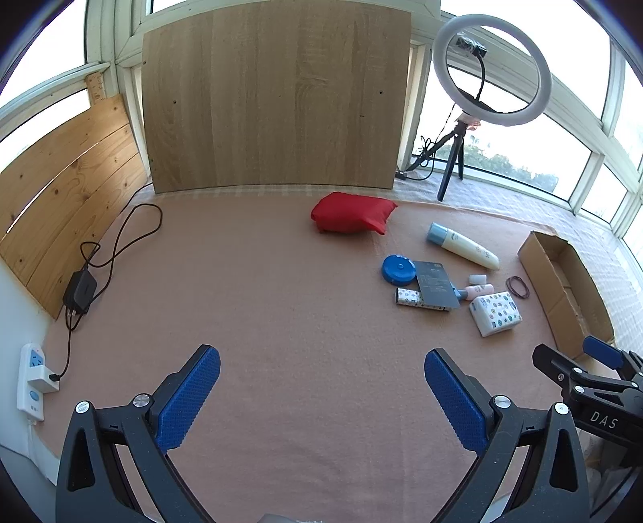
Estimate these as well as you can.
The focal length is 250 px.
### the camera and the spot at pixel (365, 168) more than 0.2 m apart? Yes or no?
yes

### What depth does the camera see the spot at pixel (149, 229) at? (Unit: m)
0.426

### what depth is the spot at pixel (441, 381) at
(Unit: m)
0.089

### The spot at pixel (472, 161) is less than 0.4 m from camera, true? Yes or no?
no

